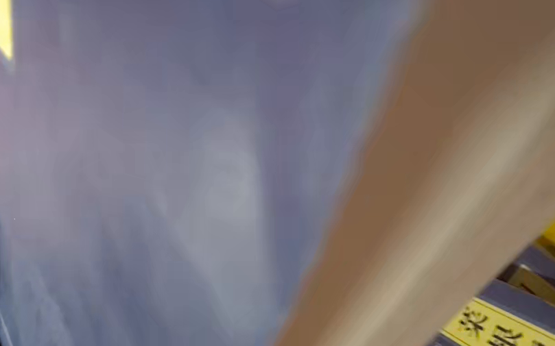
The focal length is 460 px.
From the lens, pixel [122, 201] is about 53 mm away.
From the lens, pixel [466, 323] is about 341 mm away.
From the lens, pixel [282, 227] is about 38 mm away.
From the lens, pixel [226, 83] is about 41 mm away.
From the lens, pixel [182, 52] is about 44 mm away.
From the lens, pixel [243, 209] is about 41 mm away.
